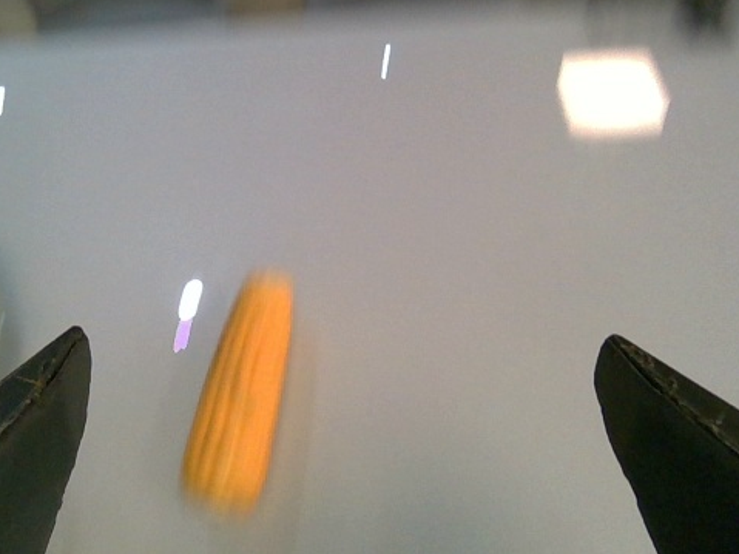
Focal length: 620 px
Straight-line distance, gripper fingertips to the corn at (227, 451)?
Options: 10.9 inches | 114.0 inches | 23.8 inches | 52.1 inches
10.9 inches
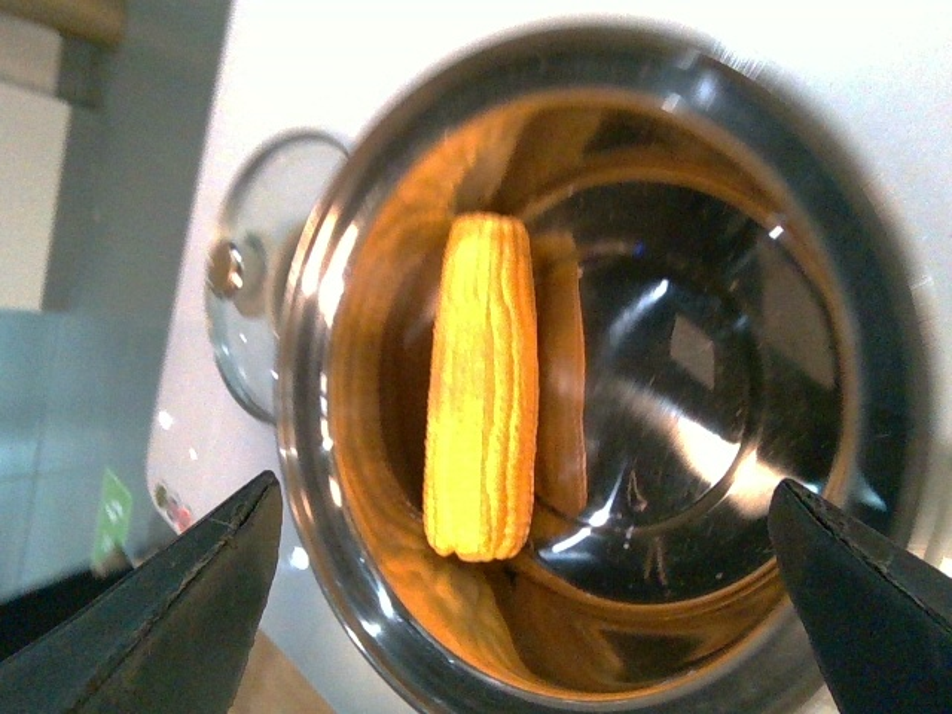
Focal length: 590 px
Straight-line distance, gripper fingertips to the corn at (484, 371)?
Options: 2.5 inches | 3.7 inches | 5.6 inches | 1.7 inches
5.6 inches
